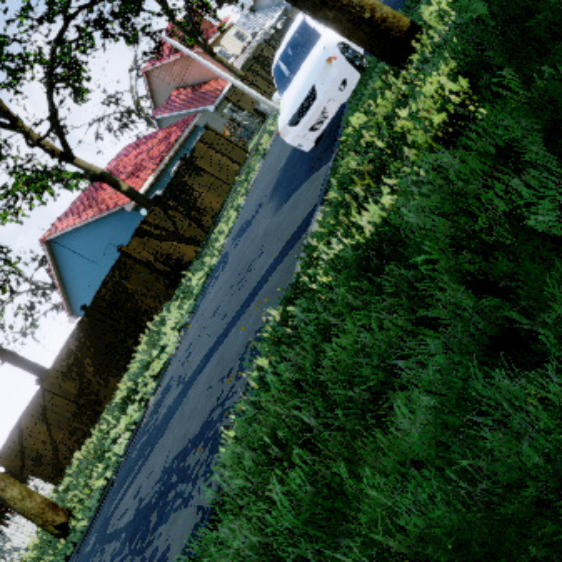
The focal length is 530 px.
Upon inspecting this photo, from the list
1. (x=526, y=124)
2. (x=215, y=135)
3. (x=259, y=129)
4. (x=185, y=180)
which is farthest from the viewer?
(x=259, y=129)

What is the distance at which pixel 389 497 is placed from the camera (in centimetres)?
199

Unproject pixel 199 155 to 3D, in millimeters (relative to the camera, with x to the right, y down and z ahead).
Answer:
(-3825, -6026, 25186)

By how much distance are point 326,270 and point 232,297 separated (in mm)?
5012

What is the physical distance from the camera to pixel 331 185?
6.17m

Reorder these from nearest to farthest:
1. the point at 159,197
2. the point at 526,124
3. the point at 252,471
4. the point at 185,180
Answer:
the point at 526,124 → the point at 252,471 → the point at 159,197 → the point at 185,180

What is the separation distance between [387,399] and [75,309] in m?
34.1

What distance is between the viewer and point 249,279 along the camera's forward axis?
27.9ft

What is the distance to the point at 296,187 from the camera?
354 inches

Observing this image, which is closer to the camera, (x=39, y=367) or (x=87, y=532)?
(x=87, y=532)

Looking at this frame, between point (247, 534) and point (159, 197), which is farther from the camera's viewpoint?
point (159, 197)

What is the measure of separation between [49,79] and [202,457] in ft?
60.4

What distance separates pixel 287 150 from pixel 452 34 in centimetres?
879

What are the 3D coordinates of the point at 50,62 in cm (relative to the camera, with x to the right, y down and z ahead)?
(-803, -773, 1866)

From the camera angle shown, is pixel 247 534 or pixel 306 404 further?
pixel 306 404

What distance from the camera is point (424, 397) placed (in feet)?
7.09

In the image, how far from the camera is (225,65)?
35053 mm

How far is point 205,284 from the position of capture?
14289 millimetres

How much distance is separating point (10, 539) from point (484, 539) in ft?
57.8

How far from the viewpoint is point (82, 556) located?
932 centimetres

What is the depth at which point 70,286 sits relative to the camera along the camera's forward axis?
1284 inches

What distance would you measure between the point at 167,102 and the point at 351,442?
40.8 meters

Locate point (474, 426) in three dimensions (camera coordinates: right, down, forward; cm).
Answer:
(66, 48, 182)
